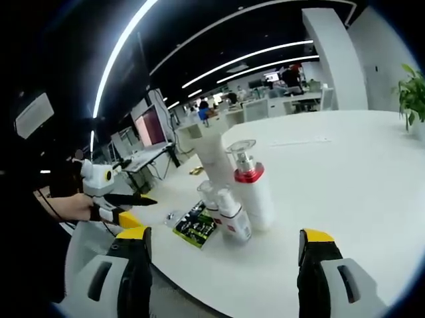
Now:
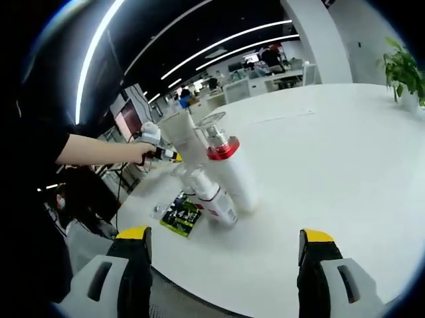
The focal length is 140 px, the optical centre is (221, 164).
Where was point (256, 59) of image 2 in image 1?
[276, 79]
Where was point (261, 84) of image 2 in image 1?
[280, 105]
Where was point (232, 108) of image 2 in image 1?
[251, 128]
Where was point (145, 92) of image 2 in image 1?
[165, 98]
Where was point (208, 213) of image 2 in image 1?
[225, 228]
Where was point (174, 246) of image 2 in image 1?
[185, 255]
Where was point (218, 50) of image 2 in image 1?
[240, 65]
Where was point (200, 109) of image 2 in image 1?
[218, 123]
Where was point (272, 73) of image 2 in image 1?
[291, 94]
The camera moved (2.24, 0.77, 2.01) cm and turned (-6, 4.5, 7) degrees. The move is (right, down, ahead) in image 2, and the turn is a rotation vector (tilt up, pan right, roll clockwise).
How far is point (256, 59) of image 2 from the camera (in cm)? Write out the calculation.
Same point in image 1: (276, 79)
Lens distortion: too large to triangulate
Depth ~ 386.0 cm
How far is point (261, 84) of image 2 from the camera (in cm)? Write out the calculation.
Same point in image 1: (280, 105)
Lens distortion: too large to triangulate
Depth ~ 201.8 cm
